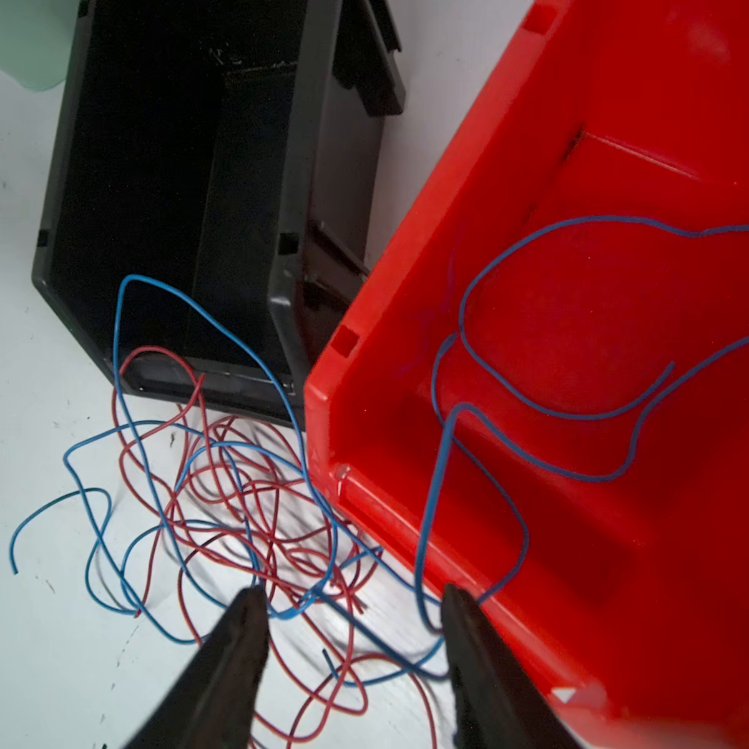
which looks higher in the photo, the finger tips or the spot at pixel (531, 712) The finger tips.
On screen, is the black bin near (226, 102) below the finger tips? No.
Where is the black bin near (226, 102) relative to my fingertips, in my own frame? Left by 6.8 centimeters, up by 10.8 centimeters, forward by 20.7 centimeters.
